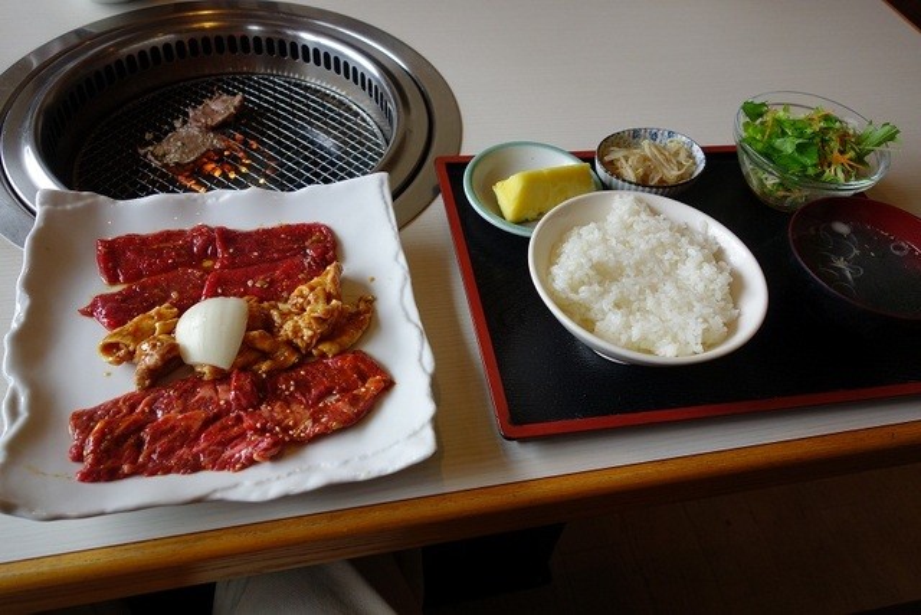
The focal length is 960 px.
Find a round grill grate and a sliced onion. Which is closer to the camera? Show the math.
Round grill grate: at (258, 133), depth ≈ 71.1 cm
Sliced onion: at (212, 331), depth ≈ 49.3 cm
Compare the depths: 49.3 < 71.1
Answer: sliced onion
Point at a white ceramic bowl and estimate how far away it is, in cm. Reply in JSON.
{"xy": [678, 213], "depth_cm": 58.8}
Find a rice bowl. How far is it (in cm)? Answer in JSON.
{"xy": [646, 280], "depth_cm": 55.3}
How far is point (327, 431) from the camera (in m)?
0.470
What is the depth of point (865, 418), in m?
0.535
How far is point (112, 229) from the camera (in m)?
0.543
